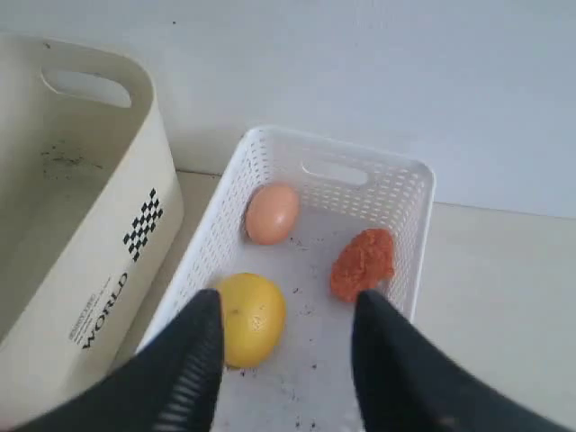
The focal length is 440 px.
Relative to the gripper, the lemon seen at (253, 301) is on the left.
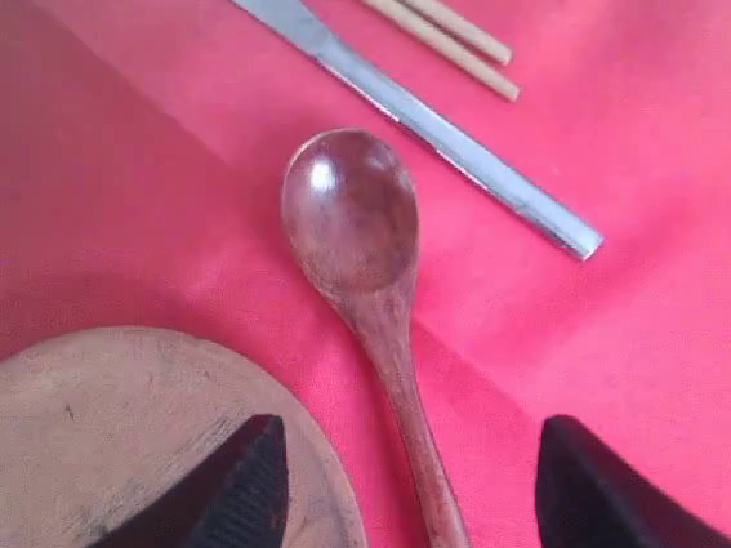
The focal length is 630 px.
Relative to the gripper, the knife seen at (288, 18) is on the left.
